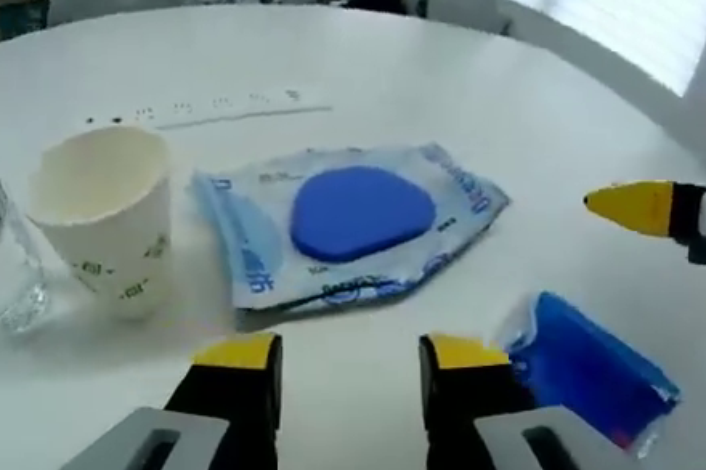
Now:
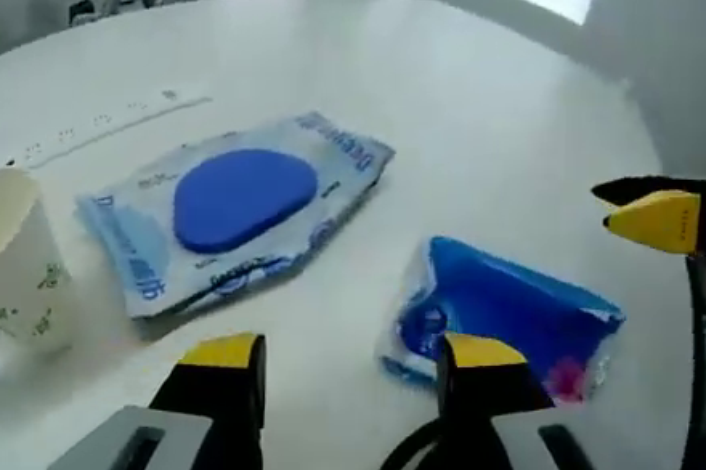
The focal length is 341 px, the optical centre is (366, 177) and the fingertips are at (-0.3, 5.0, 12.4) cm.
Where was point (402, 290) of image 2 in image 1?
[500, 335]
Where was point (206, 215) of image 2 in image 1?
[325, 223]
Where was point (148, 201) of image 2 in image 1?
[268, 196]
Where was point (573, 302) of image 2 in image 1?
[646, 378]
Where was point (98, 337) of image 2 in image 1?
[186, 315]
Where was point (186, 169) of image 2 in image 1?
[310, 173]
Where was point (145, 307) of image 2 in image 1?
[251, 299]
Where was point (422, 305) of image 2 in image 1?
[517, 354]
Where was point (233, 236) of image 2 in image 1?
[349, 250]
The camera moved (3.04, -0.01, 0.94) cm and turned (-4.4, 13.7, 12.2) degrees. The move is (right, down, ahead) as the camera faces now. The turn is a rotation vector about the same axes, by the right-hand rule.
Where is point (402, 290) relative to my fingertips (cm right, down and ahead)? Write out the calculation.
Match in image 1: (500, 335)
Lens distortion: too large to triangulate
Depth by eye ≈ 20.3 cm
Right of the camera ≈ 2.2 cm
Down from the camera ≈ 7.0 cm
From the fingertips = (right, down, depth) - fingertips = (2.2, 7.0, 20.3) - (-0.3, 5.0, 12.4) = (2.5, 2.0, 7.9) cm
Would the fingertips close on that exact spot? no
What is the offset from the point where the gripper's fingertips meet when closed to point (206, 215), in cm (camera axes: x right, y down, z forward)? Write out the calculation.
Match in image 1: (325, 223)
Lens distortion: too large to triangulate
Depth by eye ≈ 19.9 cm
Right of the camera ≈ -10.2 cm
Down from the camera ≈ 2.5 cm
From the fingertips = (right, down, depth) - fingertips = (-10.2, 2.5, 19.9) - (-0.3, 5.0, 12.4) = (-9.9, -2.5, 7.5) cm
Would the fingertips close on that exact spot? no
